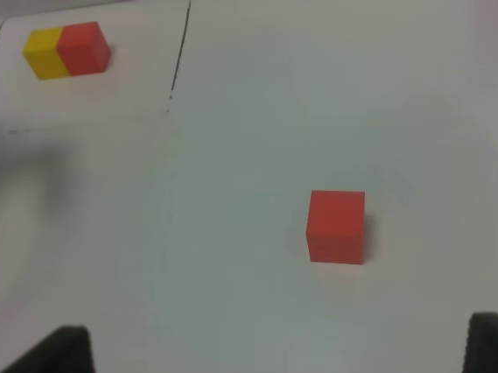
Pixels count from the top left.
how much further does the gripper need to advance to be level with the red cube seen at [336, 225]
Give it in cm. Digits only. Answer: 24.1
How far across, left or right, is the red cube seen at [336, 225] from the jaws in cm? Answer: right: 5.5
